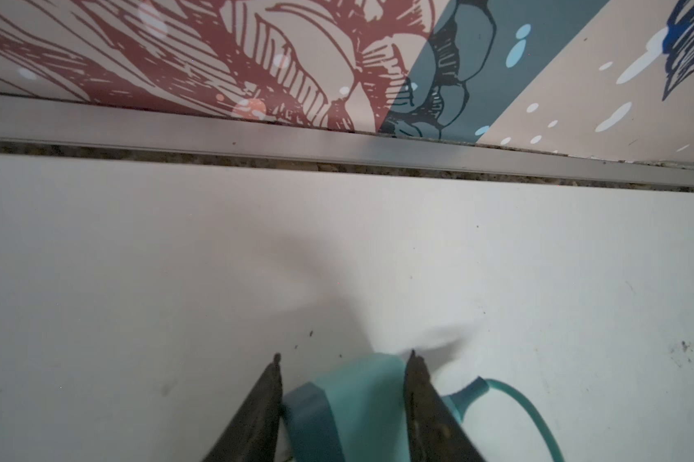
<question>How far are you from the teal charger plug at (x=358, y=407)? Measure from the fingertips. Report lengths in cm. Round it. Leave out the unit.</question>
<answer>1</answer>
